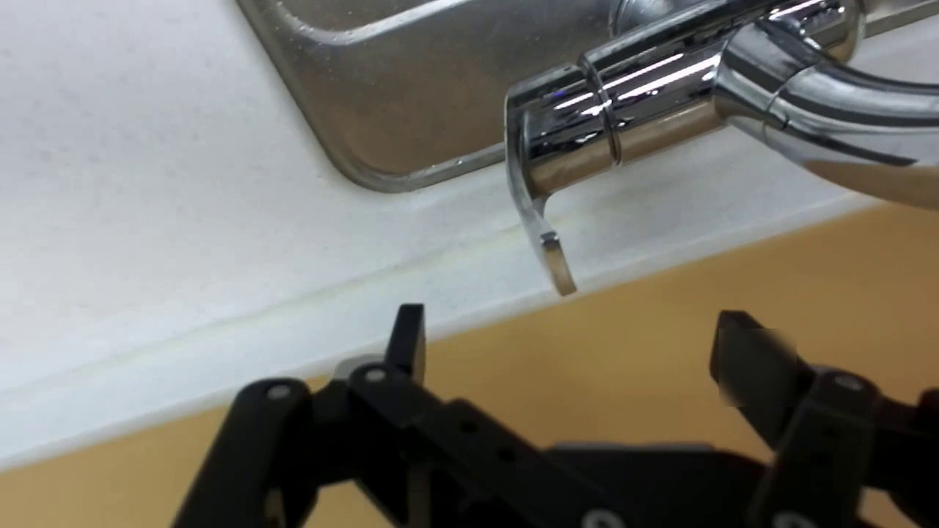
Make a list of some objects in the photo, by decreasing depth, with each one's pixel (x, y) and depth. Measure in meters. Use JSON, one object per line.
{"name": "stainless steel sink", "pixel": [400, 95], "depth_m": 0.278}
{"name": "chrome faucet", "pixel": [774, 71], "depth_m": 0.183}

